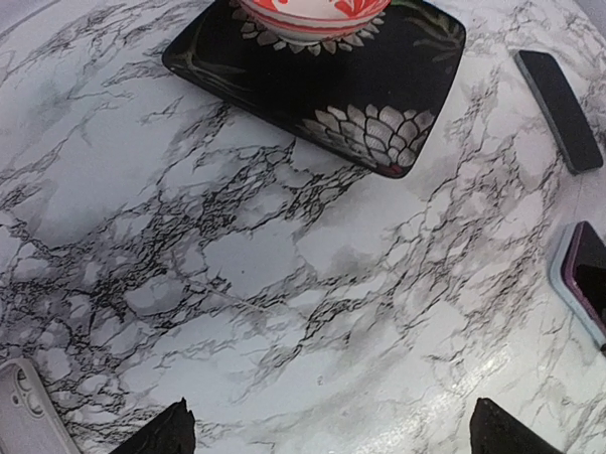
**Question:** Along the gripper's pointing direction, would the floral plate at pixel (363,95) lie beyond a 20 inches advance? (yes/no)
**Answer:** no

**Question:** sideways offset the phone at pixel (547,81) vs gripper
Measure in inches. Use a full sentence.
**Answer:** Measured left/right from the fingertips, the phone at pixel (547,81) sits 9.2 inches right.

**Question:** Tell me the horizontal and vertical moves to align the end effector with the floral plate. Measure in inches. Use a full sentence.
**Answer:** The sideways and vertical offset from the gripper's axis to the floral plate is 1.0 inches right and 3.7 inches up.

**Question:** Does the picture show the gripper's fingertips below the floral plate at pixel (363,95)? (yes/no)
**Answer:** Yes.

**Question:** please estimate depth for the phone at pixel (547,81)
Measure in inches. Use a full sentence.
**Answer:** The phone at pixel (547,81) is at a depth of 11.1 inches.

